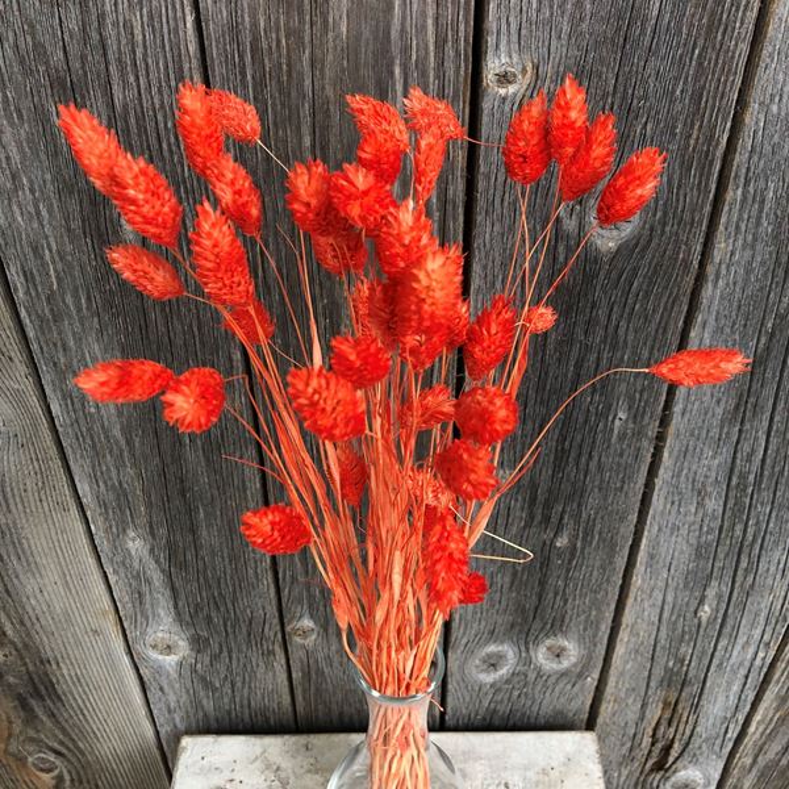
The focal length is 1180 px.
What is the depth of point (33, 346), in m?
0.725
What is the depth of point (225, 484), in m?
0.769
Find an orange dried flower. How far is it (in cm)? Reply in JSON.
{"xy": [445, 559], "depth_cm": 54.4}
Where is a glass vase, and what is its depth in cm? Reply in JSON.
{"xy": [397, 744], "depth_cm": 69.7}
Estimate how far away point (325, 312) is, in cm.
71.0
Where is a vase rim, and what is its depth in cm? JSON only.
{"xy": [413, 697], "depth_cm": 67.1}
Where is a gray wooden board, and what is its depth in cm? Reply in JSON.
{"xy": [330, 751], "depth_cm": 84.6}
